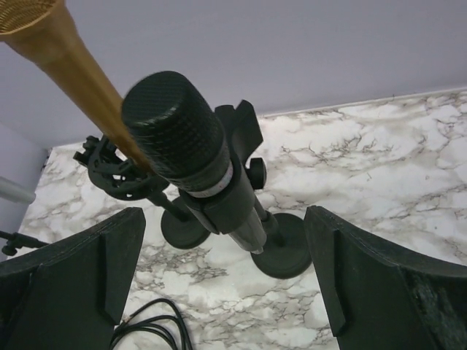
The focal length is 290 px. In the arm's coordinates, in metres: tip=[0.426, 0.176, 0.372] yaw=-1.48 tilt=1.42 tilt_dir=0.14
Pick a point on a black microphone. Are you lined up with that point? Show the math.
Black microphone: at (172, 124)
Going straight down, the gripper lands at: (301, 300)
Offset right in the picture ~ -0.007 m
Offset up in the picture ~ 0.024 m
Picture right, in the arm's axes = (cos(yaw), sin(yaw)) = (cos(-1.48), sin(-1.48)) = (0.091, -0.996)
Picture up, in the arm's axes = (-sin(yaw), cos(yaw)) = (0.996, 0.091)
Move = offset right * picture right + offset up * picture up = -0.007 * (0.091, -0.996) + 0.024 * (0.996, 0.091) = (0.023, 0.009) m
Goal = tip + move = (0.426, 0.176) + (0.023, 0.009) = (0.449, 0.185) m
Length of the move = sqrt(0.023**2 + 0.009**2) = 0.025 m
Lined up (within 0.02 m)? 0.025 >= 0.02, so no
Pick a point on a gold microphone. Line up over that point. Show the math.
Gold microphone: at (38, 28)
Going straight down, the gripper lands at: (301, 300)
Offset right in the picture ~ -0.093 m
Offset up in the picture ~ 0.103 m
Picture right, in the arm's axes = (cos(yaw), sin(yaw)) = (cos(-1.48), sin(-1.48)) = (0.091, -0.996)
Picture up, in the arm's axes = (-sin(yaw), cos(yaw)) = (0.996, 0.091)
Move = offset right * picture right + offset up * picture up = -0.093 * (0.091, -0.996) + 0.103 * (0.996, 0.091) = (0.094, 0.102) m
Goal = tip + move = (0.426, 0.176) + (0.094, 0.102) = (0.520, 0.278) m
Length of the move = sqrt(0.094**2 + 0.102**2) = 0.139 m
Lined up before moving (within 0.02 m)? 0.139 >= 0.02, so no
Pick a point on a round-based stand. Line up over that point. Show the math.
Round-based stand: at (286, 258)
Going straight down, the gripper lands at: (301, 300)
Offset right in the picture ~ -0.013 m
Offset up in the picture ~ 0.062 m
Picture right, in the arm's axes = (cos(yaw), sin(yaw)) = (cos(-1.48), sin(-1.48)) = (0.091, -0.996)
Picture up, in the arm's axes = (-sin(yaw), cos(yaw)) = (0.996, 0.091)
Move = offset right * picture right + offset up * picture up = -0.013 * (0.091, -0.996) + 0.062 * (0.996, 0.091) = (0.061, 0.019) m
Goal = tip + move = (0.426, 0.176) + (0.061, 0.019) = (0.487, 0.195) m
Length of the move = sqrt(0.061**2 + 0.019**2) = 0.064 m
Lined up before moving (within 0.02 m)? 0.064 >= 0.02, so no
